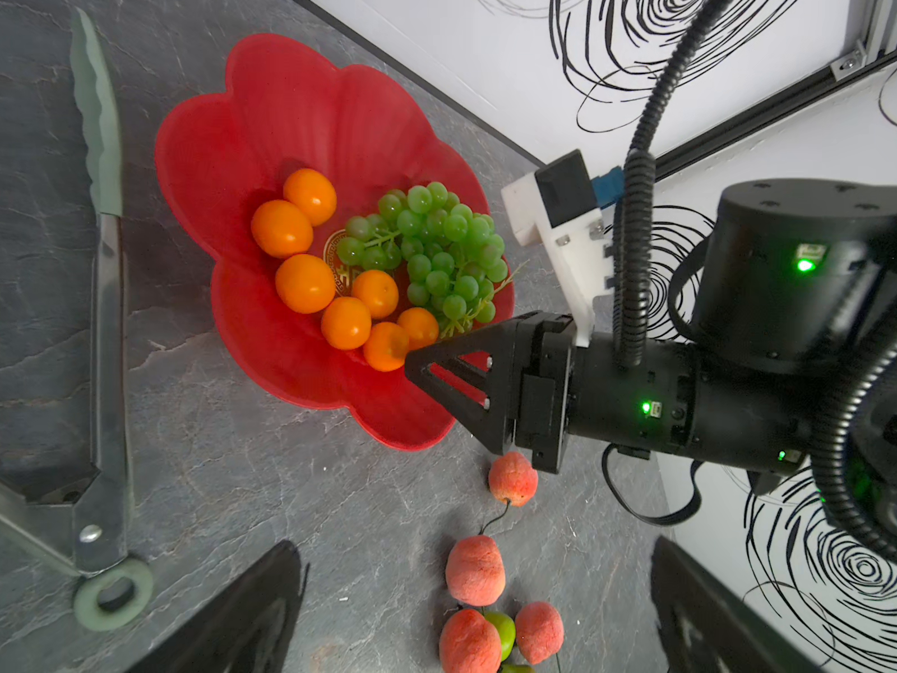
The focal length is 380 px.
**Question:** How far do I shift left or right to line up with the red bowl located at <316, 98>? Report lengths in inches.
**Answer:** That's 4.1 in left.

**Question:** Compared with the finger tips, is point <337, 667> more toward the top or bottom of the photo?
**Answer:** Point <337, 667> is closer to the bottom edge than the finger tips.

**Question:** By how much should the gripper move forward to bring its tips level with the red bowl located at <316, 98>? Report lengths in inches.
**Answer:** Around 9.1 in to go.

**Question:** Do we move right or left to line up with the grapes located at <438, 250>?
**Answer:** Left!

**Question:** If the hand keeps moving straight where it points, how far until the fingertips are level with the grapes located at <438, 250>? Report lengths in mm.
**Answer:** Roughly 241 mm ahead of the tips.

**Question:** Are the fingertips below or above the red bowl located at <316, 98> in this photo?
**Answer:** The fingertips appear below the red bowl located at <316, 98> in the photo.

